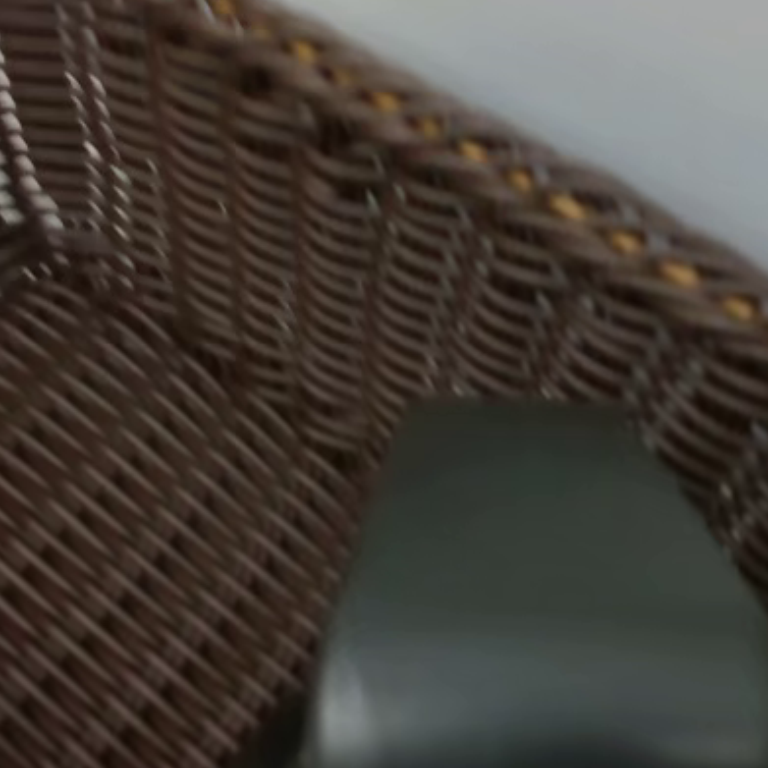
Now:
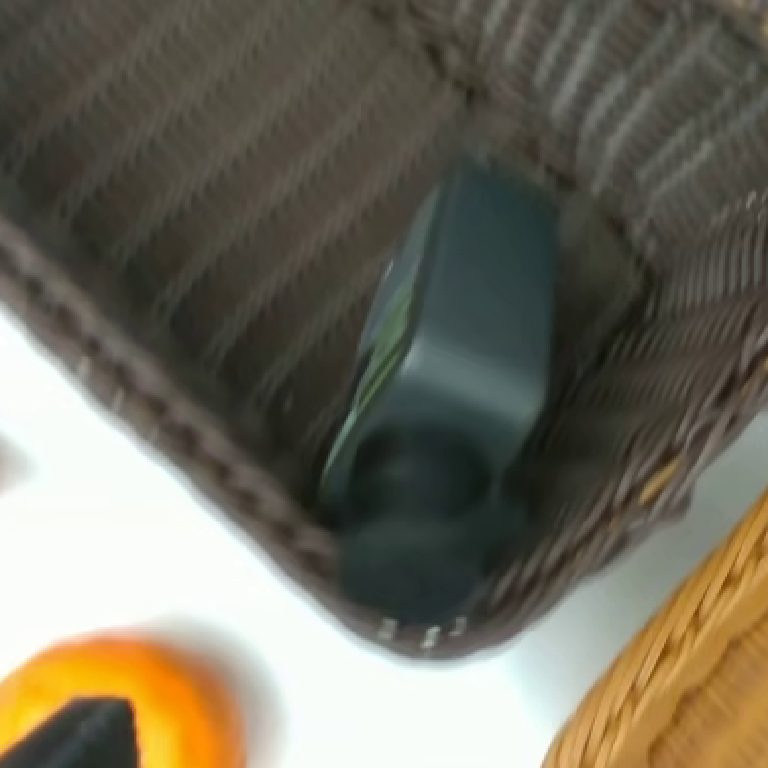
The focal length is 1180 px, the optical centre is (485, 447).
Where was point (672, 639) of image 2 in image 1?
out of view
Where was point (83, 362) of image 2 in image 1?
out of view
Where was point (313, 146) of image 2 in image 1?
[274, 656]
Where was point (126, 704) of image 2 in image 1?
moved
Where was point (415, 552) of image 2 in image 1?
out of view
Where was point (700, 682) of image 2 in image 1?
out of view
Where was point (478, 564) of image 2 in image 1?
out of view
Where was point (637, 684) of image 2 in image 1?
out of view
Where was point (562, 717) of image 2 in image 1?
out of view
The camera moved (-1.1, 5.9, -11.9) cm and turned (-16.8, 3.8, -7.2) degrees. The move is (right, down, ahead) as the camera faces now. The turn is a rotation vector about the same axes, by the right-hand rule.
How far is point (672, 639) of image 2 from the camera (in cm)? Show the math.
In image 1: out of view, so can't triangulate
Estimated depth ≈ 30.4 cm
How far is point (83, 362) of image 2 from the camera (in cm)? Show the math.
In image 1: out of view, so can't triangulate
Estimated depth ≈ 27.6 cm
